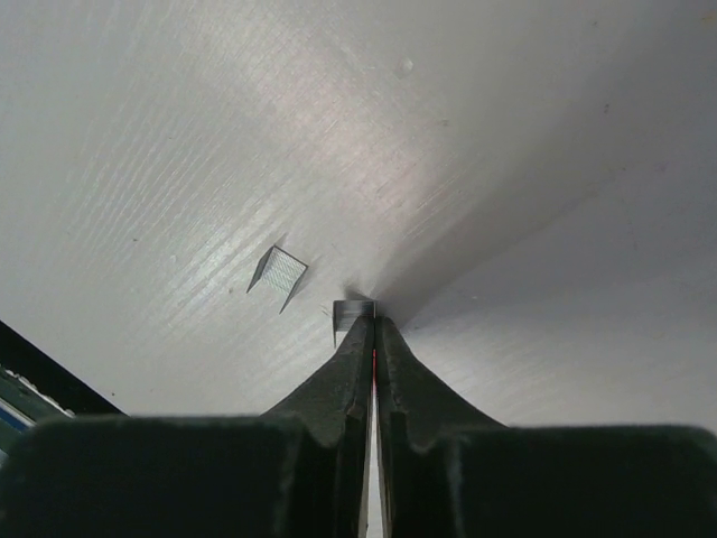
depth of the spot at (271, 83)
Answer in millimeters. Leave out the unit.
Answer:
115
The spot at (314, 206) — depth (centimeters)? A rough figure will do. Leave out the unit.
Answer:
13
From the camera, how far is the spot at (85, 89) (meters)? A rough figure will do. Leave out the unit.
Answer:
0.14
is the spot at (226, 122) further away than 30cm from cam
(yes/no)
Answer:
No.
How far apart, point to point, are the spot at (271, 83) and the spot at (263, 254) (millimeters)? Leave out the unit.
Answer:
54
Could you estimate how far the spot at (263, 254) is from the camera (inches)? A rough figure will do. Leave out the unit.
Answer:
6
